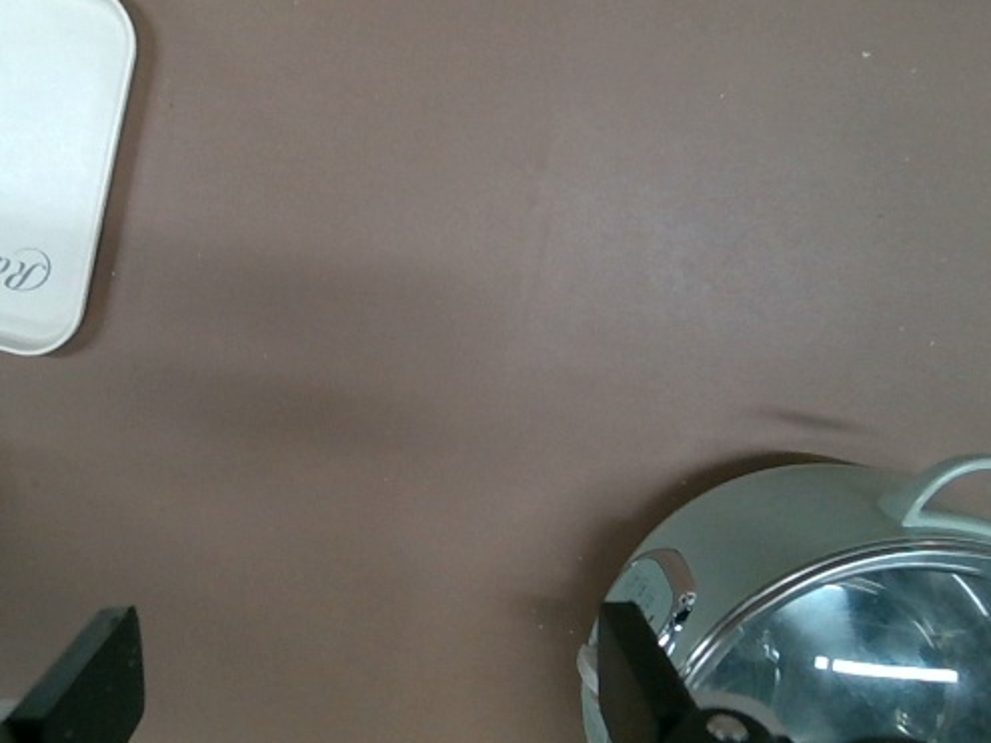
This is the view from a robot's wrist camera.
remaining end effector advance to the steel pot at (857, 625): 22.9 centimeters
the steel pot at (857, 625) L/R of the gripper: Right
